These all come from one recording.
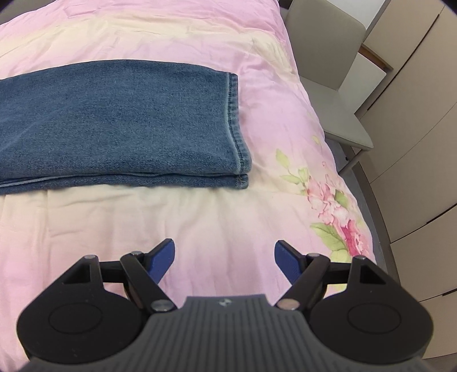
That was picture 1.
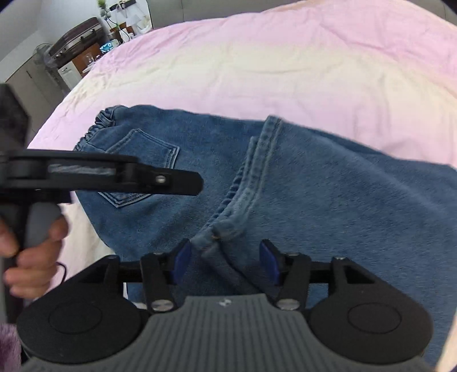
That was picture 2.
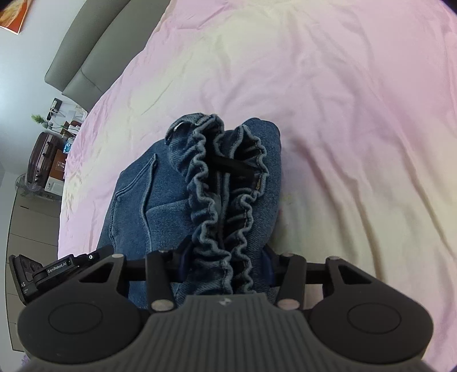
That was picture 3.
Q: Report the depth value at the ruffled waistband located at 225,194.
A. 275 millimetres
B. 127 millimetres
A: B.
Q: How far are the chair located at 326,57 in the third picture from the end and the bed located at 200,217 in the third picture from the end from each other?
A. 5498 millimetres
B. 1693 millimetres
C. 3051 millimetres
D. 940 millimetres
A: D.
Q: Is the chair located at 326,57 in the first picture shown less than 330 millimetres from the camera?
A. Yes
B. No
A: B.
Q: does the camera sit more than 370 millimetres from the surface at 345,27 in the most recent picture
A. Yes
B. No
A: B.
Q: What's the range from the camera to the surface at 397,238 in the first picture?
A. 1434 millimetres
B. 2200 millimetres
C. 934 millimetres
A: C.
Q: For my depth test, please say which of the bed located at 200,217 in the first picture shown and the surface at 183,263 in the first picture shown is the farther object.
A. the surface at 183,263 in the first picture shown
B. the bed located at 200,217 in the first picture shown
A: B.
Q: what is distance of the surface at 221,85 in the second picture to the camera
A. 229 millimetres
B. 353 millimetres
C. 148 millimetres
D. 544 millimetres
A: B.
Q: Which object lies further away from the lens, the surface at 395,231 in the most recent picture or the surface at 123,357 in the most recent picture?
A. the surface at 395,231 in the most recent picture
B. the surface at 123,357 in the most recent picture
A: A.
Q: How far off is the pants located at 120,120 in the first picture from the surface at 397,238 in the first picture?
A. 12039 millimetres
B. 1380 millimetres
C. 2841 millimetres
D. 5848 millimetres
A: B.
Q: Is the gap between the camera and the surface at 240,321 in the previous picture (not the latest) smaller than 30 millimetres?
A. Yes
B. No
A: B.
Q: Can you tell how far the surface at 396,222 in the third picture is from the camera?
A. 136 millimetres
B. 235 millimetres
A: A.
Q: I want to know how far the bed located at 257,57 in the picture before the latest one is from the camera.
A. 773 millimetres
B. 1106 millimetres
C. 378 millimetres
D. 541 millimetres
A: C.
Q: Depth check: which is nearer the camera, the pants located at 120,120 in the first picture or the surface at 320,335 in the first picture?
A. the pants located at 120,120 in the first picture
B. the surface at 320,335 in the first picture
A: B.
